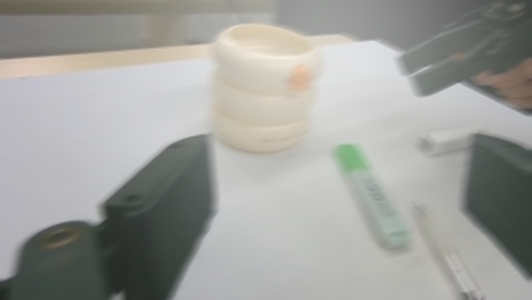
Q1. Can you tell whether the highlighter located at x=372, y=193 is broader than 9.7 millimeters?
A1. yep

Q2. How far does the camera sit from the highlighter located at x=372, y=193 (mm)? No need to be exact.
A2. 289 millimeters

